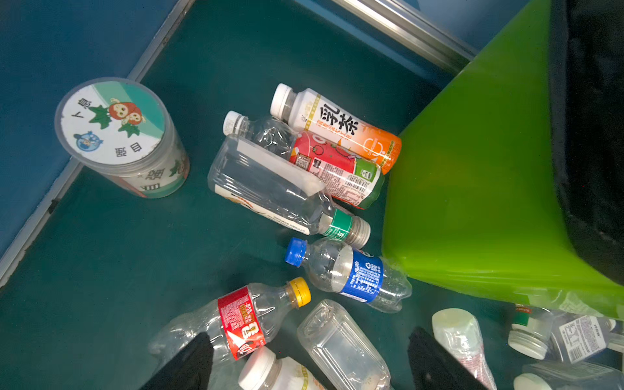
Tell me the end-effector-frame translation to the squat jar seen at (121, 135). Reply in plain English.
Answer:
In the end effector's own frame, reaching the squat jar seen at (121, 135) takes a move of 15.8cm to the left, 5.9cm up and 13.7cm forward.
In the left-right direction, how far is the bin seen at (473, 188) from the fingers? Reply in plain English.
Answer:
Measured left/right from the fingertips, the bin seen at (473, 188) sits 15.5cm to the right.
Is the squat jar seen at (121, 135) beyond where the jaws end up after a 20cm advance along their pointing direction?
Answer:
no
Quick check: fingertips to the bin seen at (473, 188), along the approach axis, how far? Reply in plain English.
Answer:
For the fingertips to be even with the bin seen at (473, 188), the arm must advance 12.5cm.
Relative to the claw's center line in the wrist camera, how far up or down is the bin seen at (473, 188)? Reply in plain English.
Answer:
To line the gripper up with the bin seen at (473, 188) in its own frame, it must move 1.6cm up.
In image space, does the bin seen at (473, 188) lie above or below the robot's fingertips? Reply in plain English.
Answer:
In the image, the bin seen at (473, 188) is above the robot's fingertips.
